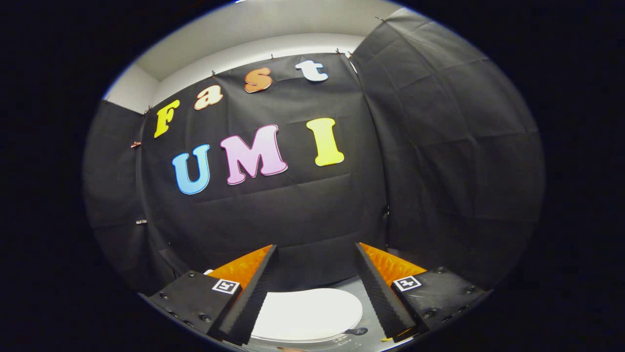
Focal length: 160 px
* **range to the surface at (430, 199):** 62cm.
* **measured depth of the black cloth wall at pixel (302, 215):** 81cm.
